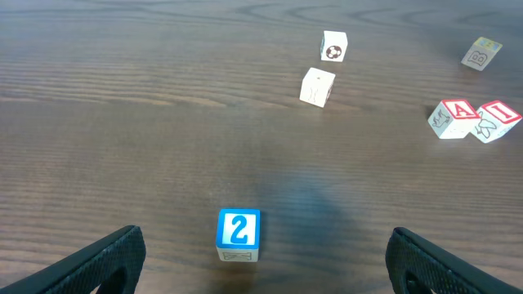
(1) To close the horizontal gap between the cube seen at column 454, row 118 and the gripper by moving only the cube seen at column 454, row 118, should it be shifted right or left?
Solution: Left
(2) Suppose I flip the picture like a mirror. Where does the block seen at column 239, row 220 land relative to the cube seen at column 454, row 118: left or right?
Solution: Right
